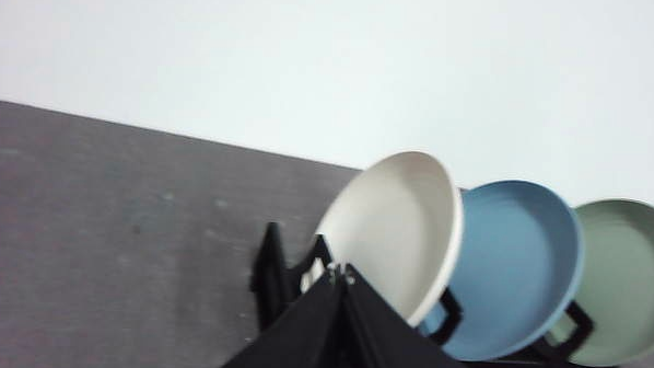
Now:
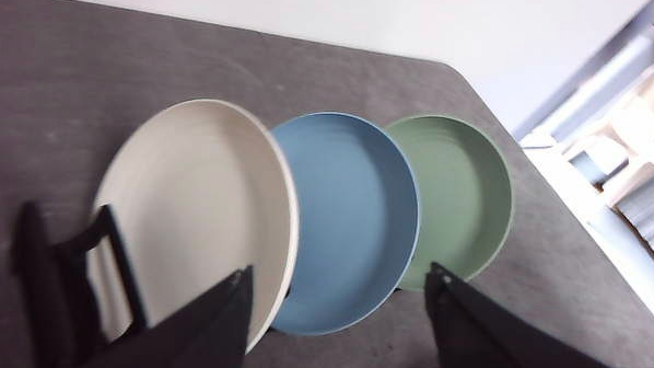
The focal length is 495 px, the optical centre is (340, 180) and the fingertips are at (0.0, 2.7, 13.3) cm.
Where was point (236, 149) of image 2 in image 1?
[417, 189]
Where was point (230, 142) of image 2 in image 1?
[413, 186]
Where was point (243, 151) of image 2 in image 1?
[422, 190]
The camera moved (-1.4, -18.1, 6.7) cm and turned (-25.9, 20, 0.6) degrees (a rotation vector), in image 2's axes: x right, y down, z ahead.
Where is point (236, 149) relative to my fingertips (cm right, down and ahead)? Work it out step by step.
In image 1: (417, 189)
Lens distortion: small
With the camera's turn undone = (417, 189) rotated by (25.9, -20, -0.6) degrees = (237, -53)
Disparity in y = -53 - 149 = -202 px
Pixels from centre = -53 - 180 = -233 px
Depth = (focal length * move down - pixels from centre * move ahead) / disparity = (495 * (-18.1) - (-233) * 6.7) / (-202) = (-8959.5 - (-1561.1)) / (-202) = -7398.4 / (-202) = 36.6 cm
Right of the camera = (x - centre x) * depth / focal length = (236 - 340) * 36.6 / 495 = -7.7 cm
Down from the camera = (y - centre y) * depth / focal length = (149 - 180) * 36.6 / 495 = -2.3 cm
From the fingertips = (right, down, depth) - fingertips = (-7.7, -2.3, 36.6) - (0.0, 2.7, 13.3) = (-7.7, -5.0, 23.3) cm
Between the fingers? no
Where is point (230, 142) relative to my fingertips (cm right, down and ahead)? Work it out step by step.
In image 1: (413, 186)
Lens distortion: small
With the camera's turn undone = (413, 186) rotated by (25.9, -20, -0.6) degrees = (232, -57)
Disparity in y = -57 - 142 = -199 px
Pixels from centre = -57 - 180 = -237 px
Depth = (focal length * move down - pixels from centre * move ahead) / disparity = (495 * (-18.1) - (-237) * 6.7) / (-199) = (-8959.5 - (-1587.9)) / (-199) = -7371.6 / (-199) = 37.0 cm
Right of the camera = (x - centre x) * depth / focal length = (230 - 340) * 37.0 / 495 = -8.2 cm
Down from the camera = (y - centre y) * depth / focal length = (142 - 180) * 37.0 / 495 = -2.8 cm
From the fingertips = (right, down, depth) - fingertips = (-8.2, -2.8, 37.0) - (0.0, 2.7, 13.3) = (-8.2, -5.5, 23.7) cm
Between the fingers? no
